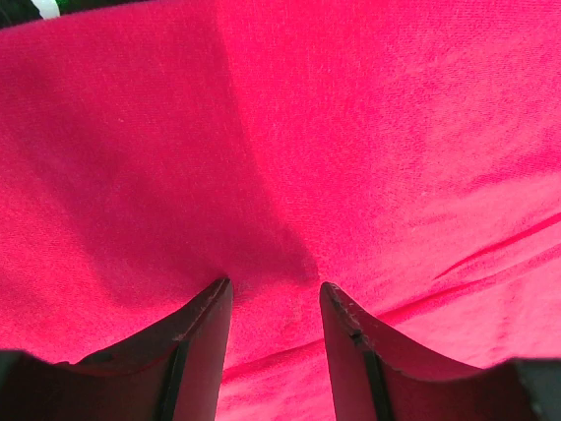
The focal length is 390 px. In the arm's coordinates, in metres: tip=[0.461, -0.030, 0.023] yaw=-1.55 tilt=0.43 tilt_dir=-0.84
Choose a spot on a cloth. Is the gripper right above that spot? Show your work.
Cloth: at (392, 151)
Going straight down, the gripper lands at: (268, 277)
Gap right in the picture ≈ 0.047 m
Gap up in the picture ≈ 0.049 m
Picture right, in the arm's axes = (cos(yaw), sin(yaw)) = (cos(-1.55), sin(-1.55)) = (0.021, -1.000)
Picture up, in the arm's axes = (-sin(yaw), cos(yaw)) = (1.000, 0.021)
Move = gap right * picture right + gap up * picture up = 0.047 * (0.021, -1.000) + 0.049 * (1.000, 0.021) = (0.050, -0.046) m
Goal = tip + move = (0.461, -0.030) + (0.050, -0.046) = (0.511, -0.076) m
Length of the move = sqrt(0.050^2 + (-0.046)^2) = 0.068 m
Lined up (within 0.02 m)? 0.068 >= 0.02, so no
